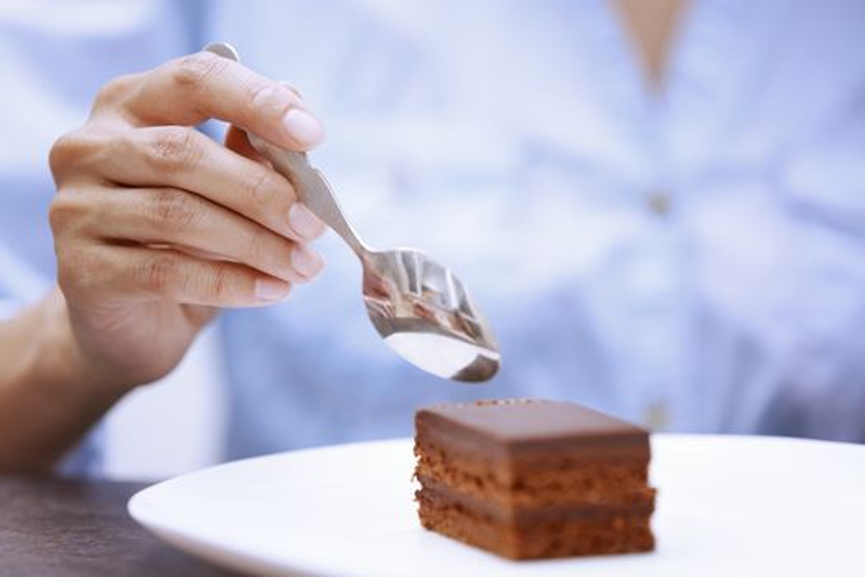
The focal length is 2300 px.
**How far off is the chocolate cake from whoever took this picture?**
633 mm.

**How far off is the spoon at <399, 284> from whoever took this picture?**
709 mm.

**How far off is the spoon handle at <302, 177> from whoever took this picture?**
699 mm.

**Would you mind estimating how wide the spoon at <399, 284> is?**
25 mm.

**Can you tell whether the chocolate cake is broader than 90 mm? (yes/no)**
No.

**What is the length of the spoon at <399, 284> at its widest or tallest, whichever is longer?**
133 mm.

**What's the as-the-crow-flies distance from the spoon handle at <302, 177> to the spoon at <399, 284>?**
45 mm.

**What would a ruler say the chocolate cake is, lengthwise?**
66 mm.

